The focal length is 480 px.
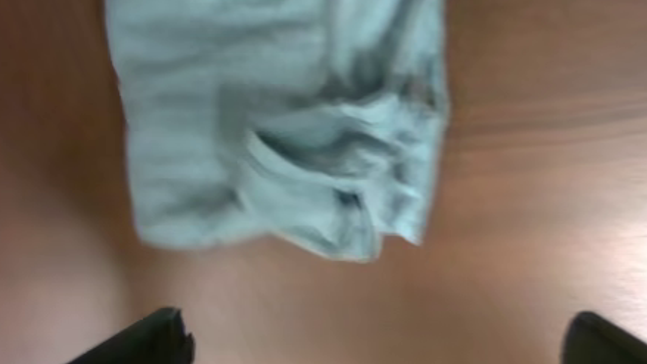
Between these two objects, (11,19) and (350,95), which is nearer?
(350,95)

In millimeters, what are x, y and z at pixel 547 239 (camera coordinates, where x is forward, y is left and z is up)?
(313, -153, -39)

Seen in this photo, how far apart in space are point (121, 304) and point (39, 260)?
7.6 centimetres

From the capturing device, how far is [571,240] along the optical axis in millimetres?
310

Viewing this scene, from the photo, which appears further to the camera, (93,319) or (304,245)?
(93,319)

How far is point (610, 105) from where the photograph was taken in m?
0.27

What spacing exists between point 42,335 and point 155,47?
28.9 centimetres

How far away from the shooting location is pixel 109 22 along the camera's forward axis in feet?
1.08

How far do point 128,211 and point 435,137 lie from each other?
239mm

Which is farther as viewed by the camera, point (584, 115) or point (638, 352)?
point (584, 115)

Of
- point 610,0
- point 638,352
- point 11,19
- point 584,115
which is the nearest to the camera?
point 638,352

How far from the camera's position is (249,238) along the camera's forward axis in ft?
1.20

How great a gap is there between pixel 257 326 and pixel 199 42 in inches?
8.76

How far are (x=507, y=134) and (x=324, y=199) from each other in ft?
0.41

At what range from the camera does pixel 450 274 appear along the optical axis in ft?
1.11

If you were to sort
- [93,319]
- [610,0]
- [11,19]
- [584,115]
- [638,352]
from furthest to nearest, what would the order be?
[93,319] > [11,19] > [584,115] > [610,0] > [638,352]

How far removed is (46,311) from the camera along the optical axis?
17.33 inches

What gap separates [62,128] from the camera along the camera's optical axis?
36.8 cm

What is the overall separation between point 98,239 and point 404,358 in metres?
0.26

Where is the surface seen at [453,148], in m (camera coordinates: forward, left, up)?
(0.305, -0.085, 0.022)

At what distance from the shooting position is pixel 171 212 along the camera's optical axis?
37.2 cm

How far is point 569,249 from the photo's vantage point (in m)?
0.31

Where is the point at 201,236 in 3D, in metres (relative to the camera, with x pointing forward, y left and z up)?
(0.373, 0.091, -0.040)
